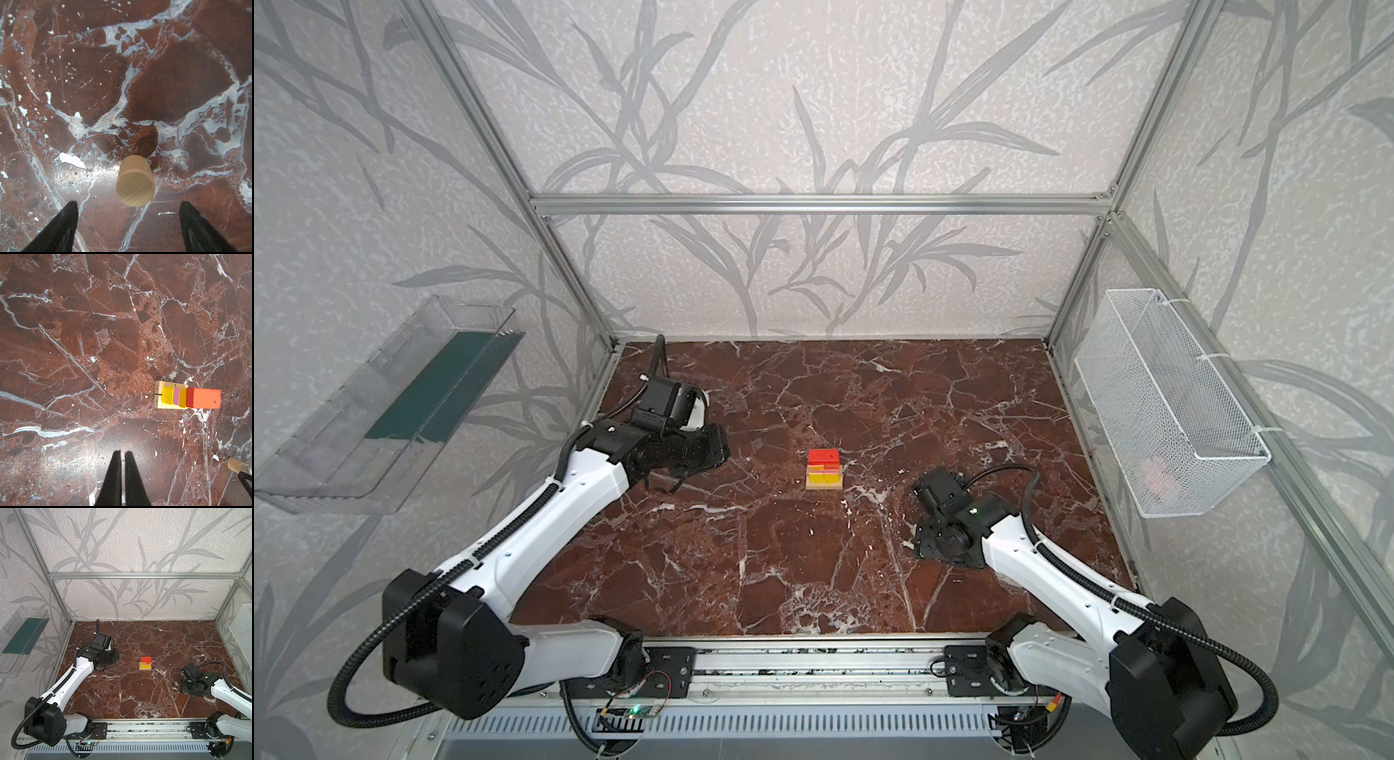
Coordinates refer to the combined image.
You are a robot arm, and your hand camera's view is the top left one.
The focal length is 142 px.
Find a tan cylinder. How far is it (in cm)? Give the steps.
Position in the image: (135, 181)
Edges: (116, 184), (153, 177)
Size in the image = √((153 − 116)² + (184 − 177)²) = 38 px
Actual size ≈ 2.9 cm
Depth = focal length × actual size / size in the image = 142 × 2.9 / 38 = 10.8 cm
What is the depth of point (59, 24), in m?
0.116
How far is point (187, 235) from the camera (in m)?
0.083
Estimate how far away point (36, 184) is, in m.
0.146
